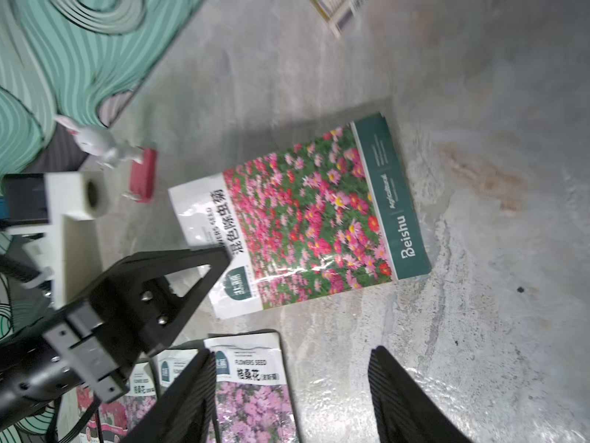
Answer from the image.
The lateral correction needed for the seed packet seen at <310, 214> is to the right.
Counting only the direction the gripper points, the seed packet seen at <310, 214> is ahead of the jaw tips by 0.11 meters.
